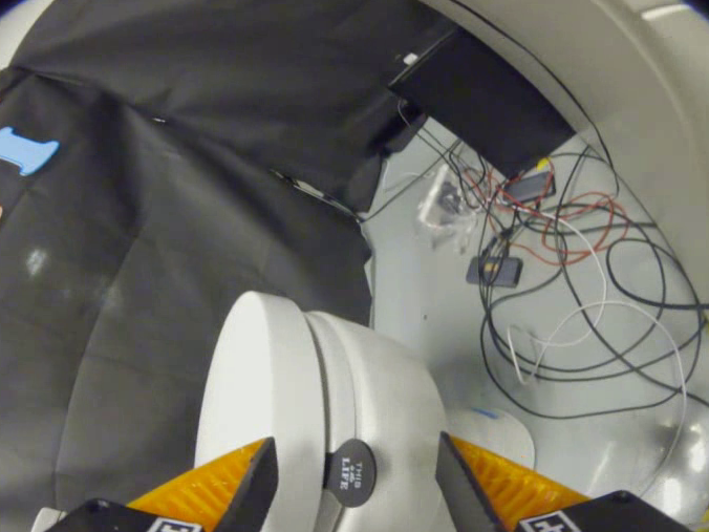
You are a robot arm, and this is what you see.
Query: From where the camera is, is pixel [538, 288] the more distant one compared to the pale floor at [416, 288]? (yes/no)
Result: no
